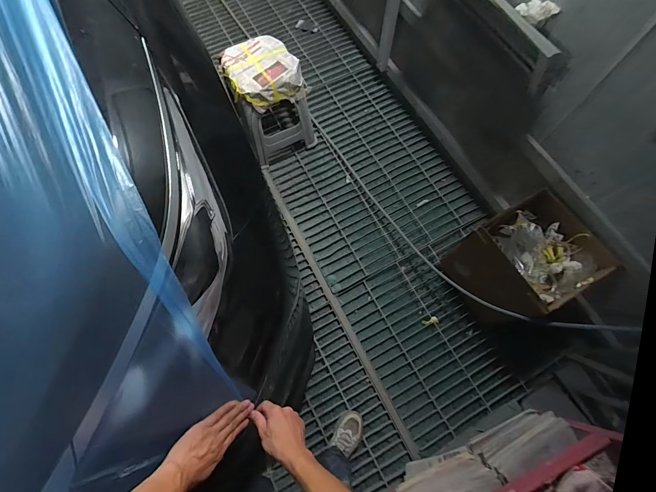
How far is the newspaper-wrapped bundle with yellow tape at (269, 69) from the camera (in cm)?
138.5
